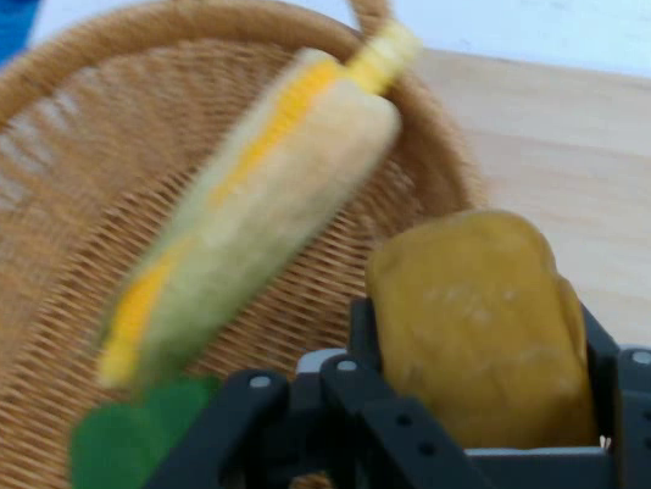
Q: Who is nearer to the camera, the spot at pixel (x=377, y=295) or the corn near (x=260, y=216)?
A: The spot at pixel (x=377, y=295)
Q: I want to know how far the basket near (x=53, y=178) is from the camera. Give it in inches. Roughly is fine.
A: Around 15 inches
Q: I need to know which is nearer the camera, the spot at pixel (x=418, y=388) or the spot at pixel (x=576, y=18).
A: The spot at pixel (x=418, y=388)
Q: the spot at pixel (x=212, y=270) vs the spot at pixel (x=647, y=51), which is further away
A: The spot at pixel (x=647, y=51)
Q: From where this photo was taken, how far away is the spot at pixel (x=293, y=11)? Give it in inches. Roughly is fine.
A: Around 13 inches
